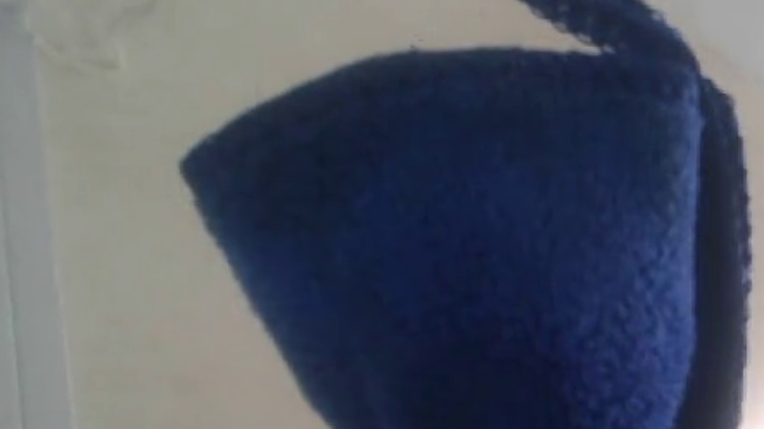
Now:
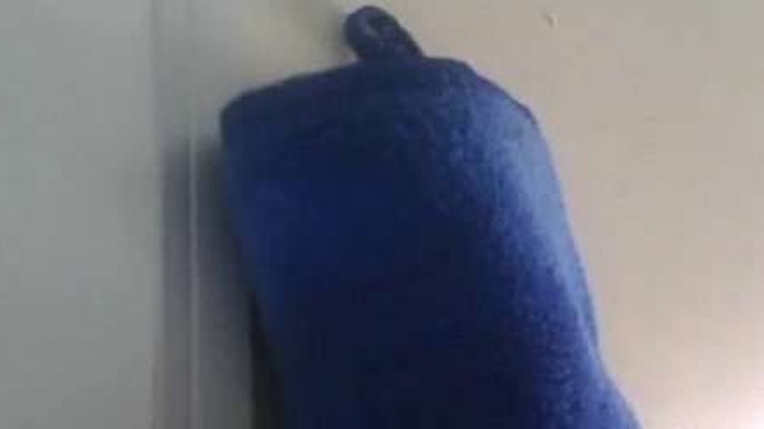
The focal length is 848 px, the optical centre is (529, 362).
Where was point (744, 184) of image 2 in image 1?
hidden
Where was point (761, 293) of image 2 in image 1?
hidden
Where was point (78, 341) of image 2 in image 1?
out of view
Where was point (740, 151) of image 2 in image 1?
hidden
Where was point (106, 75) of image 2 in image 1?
out of view
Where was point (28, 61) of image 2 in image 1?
out of view
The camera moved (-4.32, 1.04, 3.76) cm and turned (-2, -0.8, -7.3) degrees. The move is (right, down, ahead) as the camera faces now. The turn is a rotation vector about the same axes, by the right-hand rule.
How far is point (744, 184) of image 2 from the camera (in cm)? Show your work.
Match in image 1: hidden, so can't triangulate
Depth by eye ~ 30.6 cm
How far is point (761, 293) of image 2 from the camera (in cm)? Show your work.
Match in image 1: hidden, so can't triangulate
Depth by eye ~ 30.0 cm
